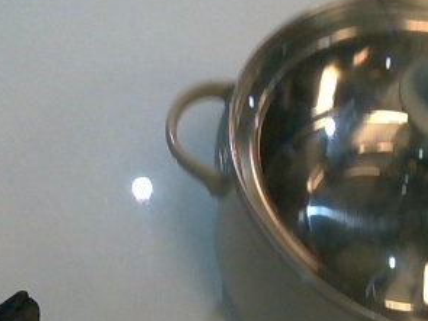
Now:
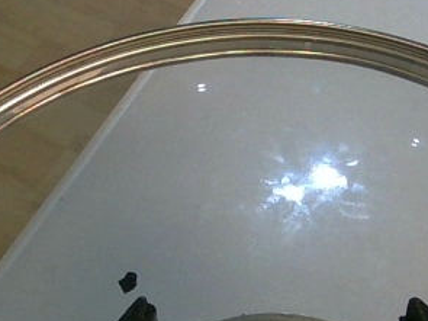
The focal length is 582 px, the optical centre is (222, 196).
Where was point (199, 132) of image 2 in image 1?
out of view
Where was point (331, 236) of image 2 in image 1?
out of view
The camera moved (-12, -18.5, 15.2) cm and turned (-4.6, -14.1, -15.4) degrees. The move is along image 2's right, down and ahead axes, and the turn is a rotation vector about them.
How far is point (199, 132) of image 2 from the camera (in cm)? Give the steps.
Same point in image 1: out of view, so can't triangulate
Estimated depth: about 41.9 cm
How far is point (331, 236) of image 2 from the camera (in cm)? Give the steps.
Same point in image 1: out of view, so can't triangulate
Estimated depth: about 37.7 cm
